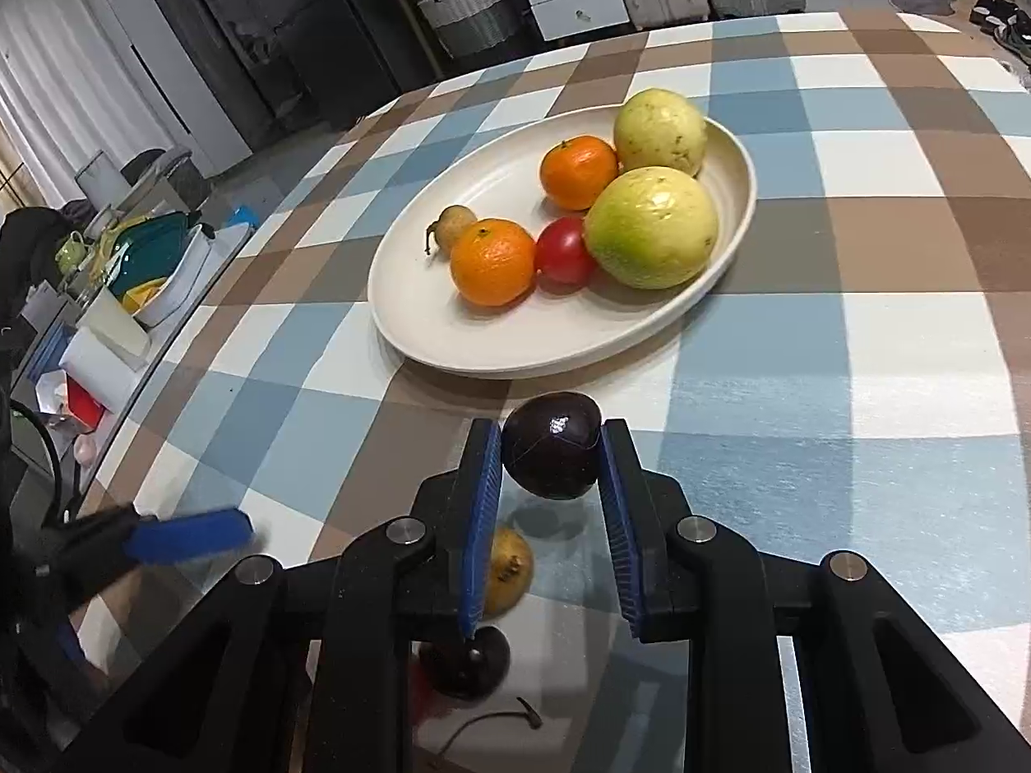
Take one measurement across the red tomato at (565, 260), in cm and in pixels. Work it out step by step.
Real size ≈ 2.9 cm
Endpoints: (553, 222), (573, 285)
Apparent size = √((573 − 553)² + (285 − 222)²) = 66 px
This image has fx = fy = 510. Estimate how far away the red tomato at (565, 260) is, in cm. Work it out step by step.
Depth = focal length × real size / apparent size = 510 × 2.9 / 66 = 22.4 cm
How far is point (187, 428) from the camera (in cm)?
27.8
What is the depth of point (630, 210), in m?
0.182
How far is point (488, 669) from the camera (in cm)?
11.5
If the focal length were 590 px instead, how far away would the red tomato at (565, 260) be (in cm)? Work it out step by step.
Depth = focal length × real size / apparent size = 590 × 2.9 / 66 = 25.9 cm
